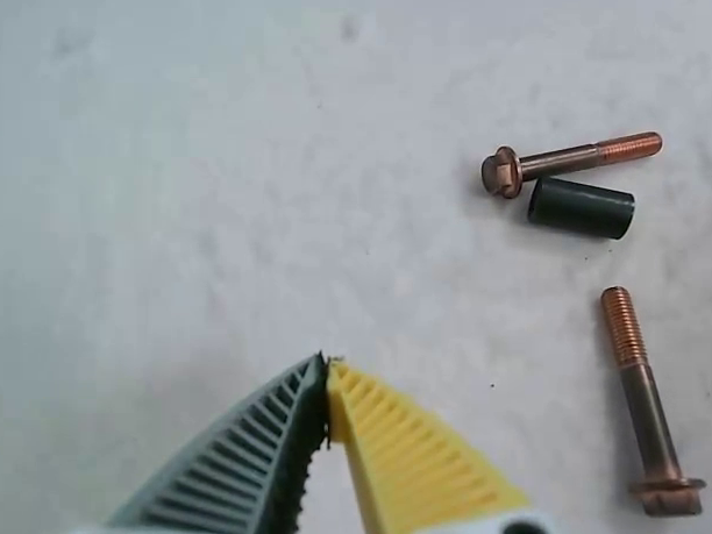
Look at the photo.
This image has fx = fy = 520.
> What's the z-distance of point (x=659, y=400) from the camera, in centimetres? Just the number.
17.3
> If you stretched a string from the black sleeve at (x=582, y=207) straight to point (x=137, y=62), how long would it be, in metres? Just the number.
0.227
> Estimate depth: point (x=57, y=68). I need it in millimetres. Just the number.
277
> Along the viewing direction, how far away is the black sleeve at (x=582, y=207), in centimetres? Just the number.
19.8
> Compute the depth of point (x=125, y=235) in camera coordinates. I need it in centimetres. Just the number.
22.0
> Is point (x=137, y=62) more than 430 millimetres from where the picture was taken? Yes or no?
no
